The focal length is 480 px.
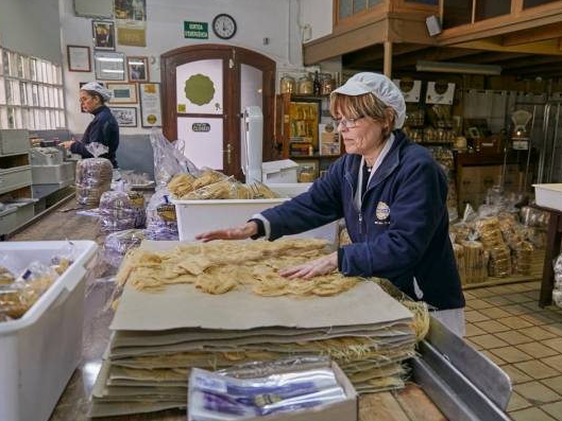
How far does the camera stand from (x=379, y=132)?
5.28 ft

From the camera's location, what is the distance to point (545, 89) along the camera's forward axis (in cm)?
847

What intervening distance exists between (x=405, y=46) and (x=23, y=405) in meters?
5.88

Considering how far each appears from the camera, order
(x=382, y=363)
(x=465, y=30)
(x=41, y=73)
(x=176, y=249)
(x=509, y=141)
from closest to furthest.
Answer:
(x=382, y=363) < (x=176, y=249) < (x=465, y=30) < (x=41, y=73) < (x=509, y=141)

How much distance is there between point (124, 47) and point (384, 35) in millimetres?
3699

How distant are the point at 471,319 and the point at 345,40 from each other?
3848 mm

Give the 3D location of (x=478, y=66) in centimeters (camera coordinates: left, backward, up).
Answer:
(-297, -705, 217)

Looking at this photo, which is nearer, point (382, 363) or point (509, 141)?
point (382, 363)

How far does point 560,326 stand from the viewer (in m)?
3.64

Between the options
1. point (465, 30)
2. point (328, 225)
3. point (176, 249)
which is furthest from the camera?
point (465, 30)

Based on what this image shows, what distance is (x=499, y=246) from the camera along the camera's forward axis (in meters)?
4.79

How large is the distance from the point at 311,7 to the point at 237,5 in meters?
1.09

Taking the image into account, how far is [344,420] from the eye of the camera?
0.77 metres

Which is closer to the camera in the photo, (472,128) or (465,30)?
(465,30)

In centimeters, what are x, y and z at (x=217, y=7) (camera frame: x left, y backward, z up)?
(92, -700, 294)

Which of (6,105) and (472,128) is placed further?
(472,128)

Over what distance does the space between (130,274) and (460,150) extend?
23.8 feet

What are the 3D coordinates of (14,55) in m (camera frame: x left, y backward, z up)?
(2.94, -5.45, 1.72)

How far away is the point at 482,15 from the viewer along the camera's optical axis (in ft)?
14.8

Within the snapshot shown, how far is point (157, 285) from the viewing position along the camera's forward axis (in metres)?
1.07

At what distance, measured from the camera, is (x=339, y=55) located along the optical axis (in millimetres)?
6515

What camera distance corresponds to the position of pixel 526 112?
818 cm

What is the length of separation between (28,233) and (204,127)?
4.97 metres
